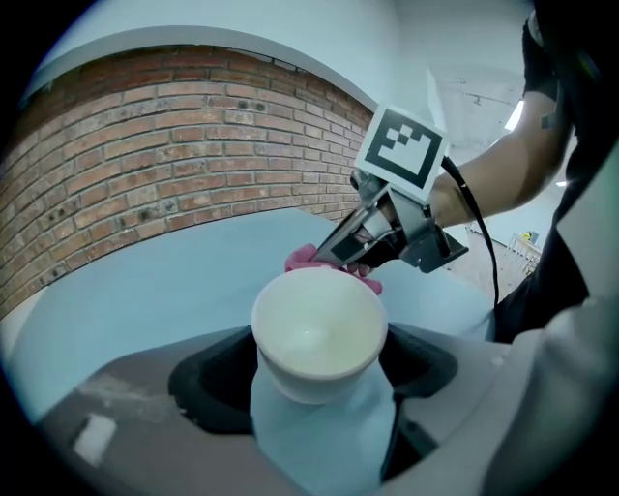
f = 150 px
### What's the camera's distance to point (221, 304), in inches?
7.3

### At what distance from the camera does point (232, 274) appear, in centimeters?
24.6

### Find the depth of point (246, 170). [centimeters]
47.3

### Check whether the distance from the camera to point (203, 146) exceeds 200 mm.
Yes.

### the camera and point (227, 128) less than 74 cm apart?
Yes.

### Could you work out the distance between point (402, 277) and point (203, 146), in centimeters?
66.7

